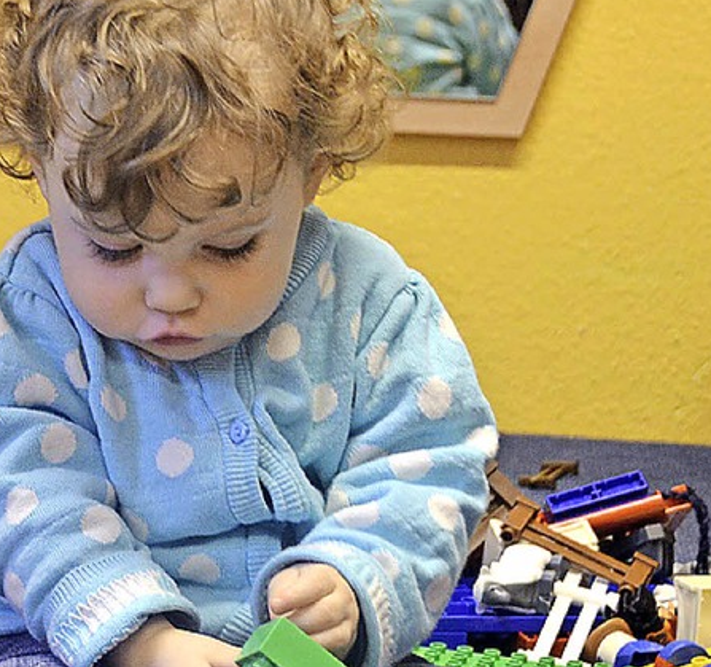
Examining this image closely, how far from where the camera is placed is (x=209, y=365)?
2.54ft

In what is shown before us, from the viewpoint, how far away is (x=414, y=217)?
1.89 metres

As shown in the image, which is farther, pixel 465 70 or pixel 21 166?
pixel 465 70

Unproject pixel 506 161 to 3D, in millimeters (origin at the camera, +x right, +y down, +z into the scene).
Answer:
(178, -203, 1871)

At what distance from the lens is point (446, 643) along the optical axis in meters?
1.11

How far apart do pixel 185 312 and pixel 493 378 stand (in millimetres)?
1223

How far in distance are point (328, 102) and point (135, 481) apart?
0.21 metres

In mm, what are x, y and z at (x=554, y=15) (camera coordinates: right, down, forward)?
(227, -363, 1816)

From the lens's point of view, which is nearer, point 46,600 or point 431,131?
point 46,600

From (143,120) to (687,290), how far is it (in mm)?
1310

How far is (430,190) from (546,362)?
9.9 inches

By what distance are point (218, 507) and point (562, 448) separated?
1.13m

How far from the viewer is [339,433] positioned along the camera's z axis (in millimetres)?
799

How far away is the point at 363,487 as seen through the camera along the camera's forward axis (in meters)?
0.78

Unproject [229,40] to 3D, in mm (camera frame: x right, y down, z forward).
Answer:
(-56, -130, 699)

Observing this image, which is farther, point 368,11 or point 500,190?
point 500,190

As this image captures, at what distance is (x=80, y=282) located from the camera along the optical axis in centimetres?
72

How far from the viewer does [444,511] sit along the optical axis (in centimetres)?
77

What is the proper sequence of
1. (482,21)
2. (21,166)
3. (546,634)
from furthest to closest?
(482,21), (546,634), (21,166)

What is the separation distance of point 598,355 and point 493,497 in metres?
0.71

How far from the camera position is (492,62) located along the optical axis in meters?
1.82

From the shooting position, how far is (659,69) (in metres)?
1.86

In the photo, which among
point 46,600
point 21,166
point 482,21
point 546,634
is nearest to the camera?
point 46,600
